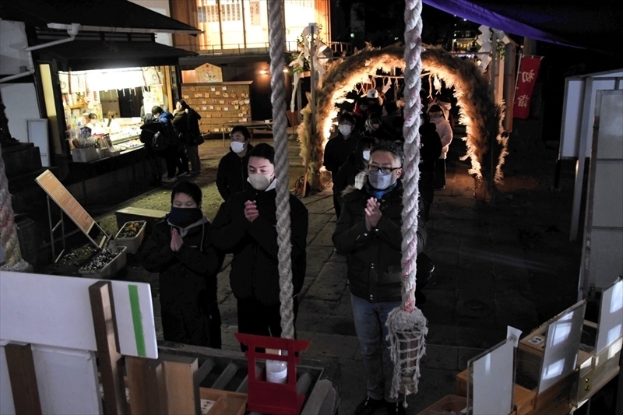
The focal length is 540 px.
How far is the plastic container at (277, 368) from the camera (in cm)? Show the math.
Opposite edges: (276, 349), (276, 383)
Actual span ≈ 12.8 cm
Apparent span = 383 - 349 = 34 px
Distance from the camera = focal length · actual span / apparent span = 540 · 12.8 / 34 = 203.3 cm
